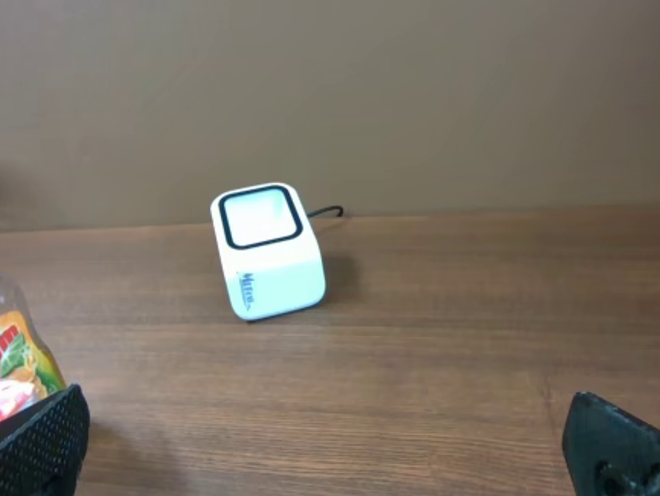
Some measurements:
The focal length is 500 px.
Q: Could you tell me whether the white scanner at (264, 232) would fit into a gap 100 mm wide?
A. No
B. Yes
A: B
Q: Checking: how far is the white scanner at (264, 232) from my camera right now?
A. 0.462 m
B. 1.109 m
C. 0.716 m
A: A
